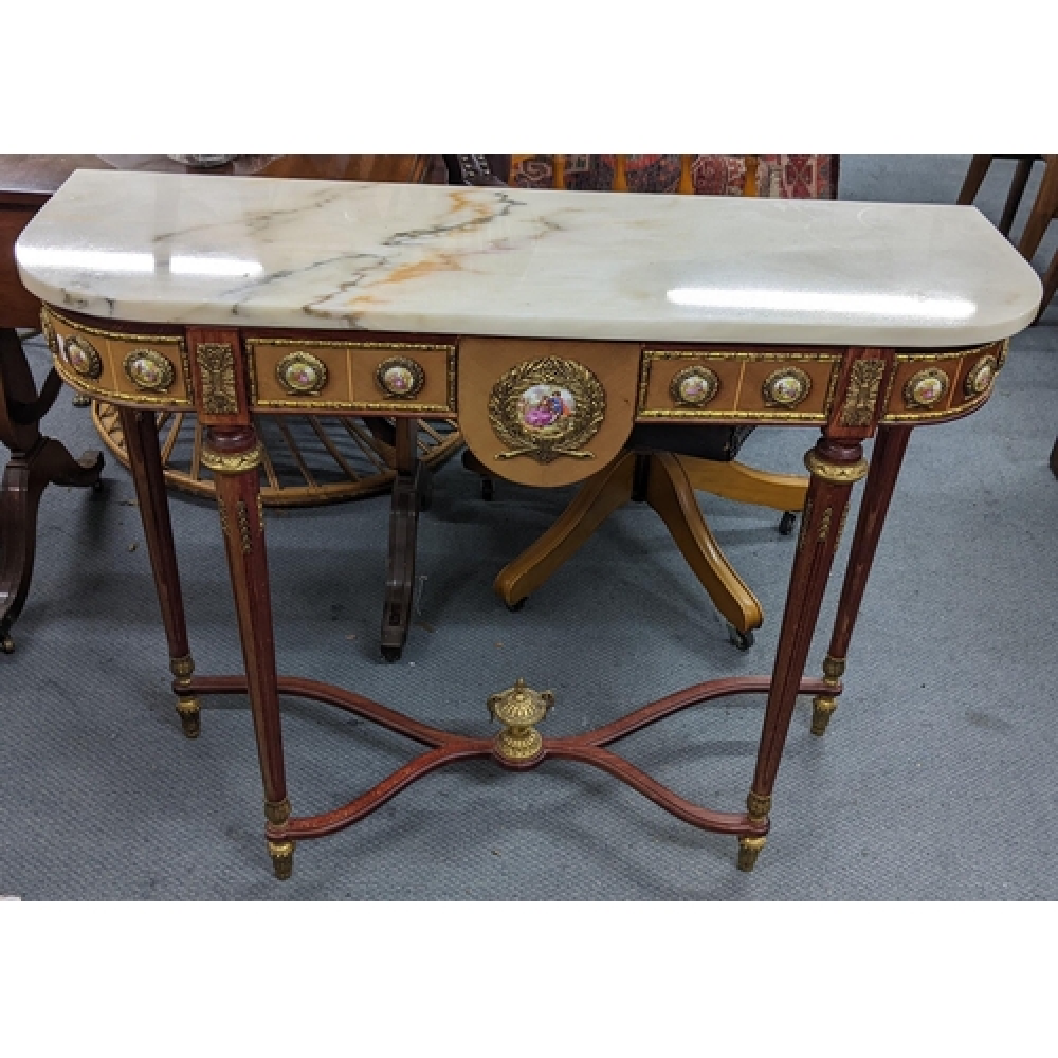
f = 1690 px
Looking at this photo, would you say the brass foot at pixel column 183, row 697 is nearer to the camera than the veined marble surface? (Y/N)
N.
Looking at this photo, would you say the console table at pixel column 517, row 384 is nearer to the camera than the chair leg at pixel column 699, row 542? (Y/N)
Y.
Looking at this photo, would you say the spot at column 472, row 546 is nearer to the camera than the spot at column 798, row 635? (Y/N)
N.
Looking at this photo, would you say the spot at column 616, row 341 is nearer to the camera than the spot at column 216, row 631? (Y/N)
Y.
